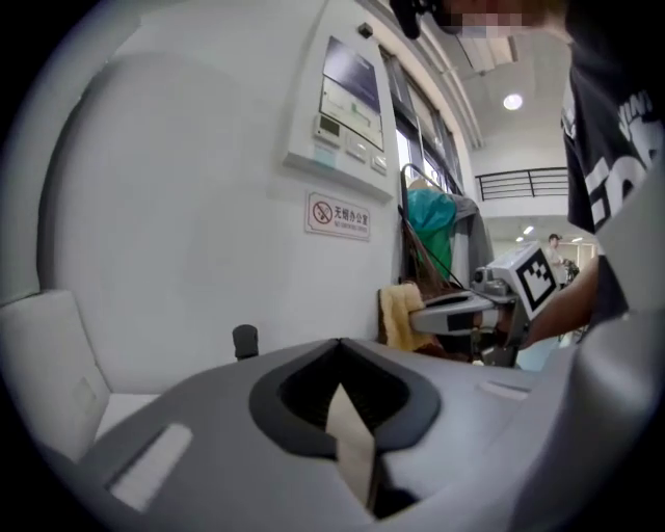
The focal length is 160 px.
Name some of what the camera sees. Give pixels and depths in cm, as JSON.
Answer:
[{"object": "handle", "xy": [244, 339], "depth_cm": 20.9}]

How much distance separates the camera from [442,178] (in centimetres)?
193.2

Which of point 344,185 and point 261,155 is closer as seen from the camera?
point 261,155

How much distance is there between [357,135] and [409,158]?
1.426 m

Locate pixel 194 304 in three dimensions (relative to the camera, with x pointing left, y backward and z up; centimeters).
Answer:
(28.5, -25.3, -8.1)

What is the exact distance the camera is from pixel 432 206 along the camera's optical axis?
1.989 feet

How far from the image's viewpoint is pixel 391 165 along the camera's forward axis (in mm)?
557

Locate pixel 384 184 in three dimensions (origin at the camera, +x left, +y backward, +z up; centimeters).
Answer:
(-18.4, -52.2, 29.7)

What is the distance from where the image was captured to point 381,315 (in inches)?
23.69

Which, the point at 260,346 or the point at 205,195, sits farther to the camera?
the point at 260,346

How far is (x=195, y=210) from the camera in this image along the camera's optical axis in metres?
0.246

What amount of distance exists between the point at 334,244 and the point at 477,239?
23.51 inches

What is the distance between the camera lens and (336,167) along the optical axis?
395mm

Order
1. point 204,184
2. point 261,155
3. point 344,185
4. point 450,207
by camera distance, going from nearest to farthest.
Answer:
point 204,184
point 261,155
point 344,185
point 450,207

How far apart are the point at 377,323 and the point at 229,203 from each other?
0.626 metres

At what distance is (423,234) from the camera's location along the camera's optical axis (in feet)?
2.069

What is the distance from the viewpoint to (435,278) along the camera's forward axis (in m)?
0.498

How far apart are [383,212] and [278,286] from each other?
485mm
